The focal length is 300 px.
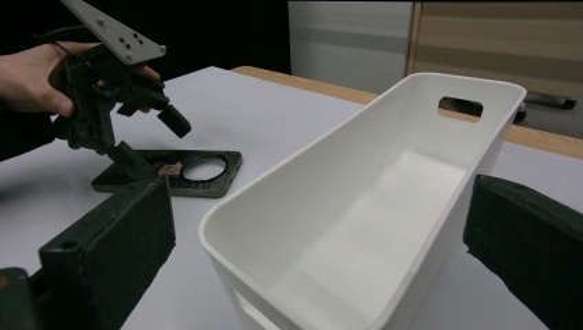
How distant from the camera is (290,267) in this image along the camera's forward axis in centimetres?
23.0

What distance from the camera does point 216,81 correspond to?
0.650 meters

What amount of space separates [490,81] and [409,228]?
153 mm

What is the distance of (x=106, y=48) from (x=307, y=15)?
62.63 inches

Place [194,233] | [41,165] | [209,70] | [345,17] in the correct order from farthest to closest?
[345,17], [209,70], [41,165], [194,233]

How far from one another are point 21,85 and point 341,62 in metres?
1.580

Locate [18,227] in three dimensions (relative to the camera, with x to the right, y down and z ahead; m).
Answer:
(-0.276, 0.064, 0.300)

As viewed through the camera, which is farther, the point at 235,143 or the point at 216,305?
the point at 235,143

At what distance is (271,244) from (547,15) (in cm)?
138.1

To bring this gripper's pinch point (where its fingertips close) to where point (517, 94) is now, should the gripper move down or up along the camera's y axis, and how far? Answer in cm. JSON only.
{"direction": "up", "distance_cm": 6.7}

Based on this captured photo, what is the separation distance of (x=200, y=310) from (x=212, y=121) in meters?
0.323

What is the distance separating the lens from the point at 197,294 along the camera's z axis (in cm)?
22.0

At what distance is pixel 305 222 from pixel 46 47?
0.975 ft

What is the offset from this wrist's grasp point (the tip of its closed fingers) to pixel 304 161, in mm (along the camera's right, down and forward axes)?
(0, -9, 90)

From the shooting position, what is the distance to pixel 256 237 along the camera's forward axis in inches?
7.52

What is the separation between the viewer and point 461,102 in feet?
5.969

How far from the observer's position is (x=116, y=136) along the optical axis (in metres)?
0.456

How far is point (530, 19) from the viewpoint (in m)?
1.087

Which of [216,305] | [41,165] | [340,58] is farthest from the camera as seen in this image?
[340,58]

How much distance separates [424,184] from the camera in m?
0.301

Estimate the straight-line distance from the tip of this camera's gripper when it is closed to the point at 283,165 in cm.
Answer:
7.6

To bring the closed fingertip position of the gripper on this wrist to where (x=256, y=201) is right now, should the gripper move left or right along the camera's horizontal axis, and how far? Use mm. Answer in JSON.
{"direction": "left", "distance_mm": 29}

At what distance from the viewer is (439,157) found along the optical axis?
325 millimetres

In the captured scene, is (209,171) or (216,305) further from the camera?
(209,171)

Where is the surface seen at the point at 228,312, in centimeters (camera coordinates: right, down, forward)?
(-4.3, 10.3, 20.7)

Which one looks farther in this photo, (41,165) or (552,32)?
(552,32)

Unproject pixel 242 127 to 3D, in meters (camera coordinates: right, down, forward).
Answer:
(-0.072, -0.056, 0.450)
